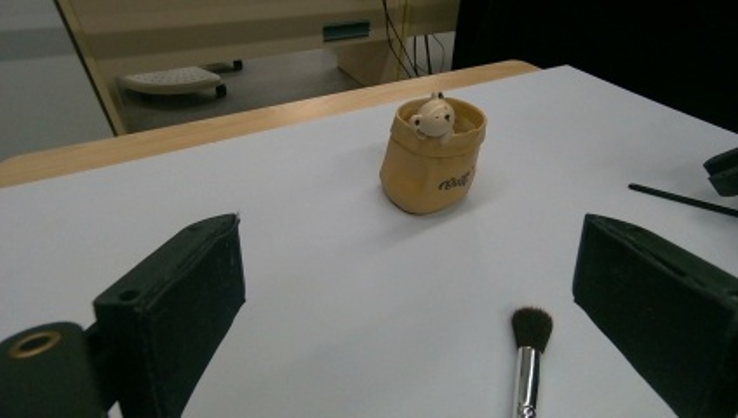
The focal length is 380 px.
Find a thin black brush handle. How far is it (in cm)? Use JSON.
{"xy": [669, 195], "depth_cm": 37.0}
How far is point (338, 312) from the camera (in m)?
0.252
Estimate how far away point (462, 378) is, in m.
0.222
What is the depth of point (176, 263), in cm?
6.9
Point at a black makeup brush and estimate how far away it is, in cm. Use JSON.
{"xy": [531, 319], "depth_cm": 24.0}
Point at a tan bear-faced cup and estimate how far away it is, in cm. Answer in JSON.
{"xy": [429, 166], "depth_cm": 29.8}
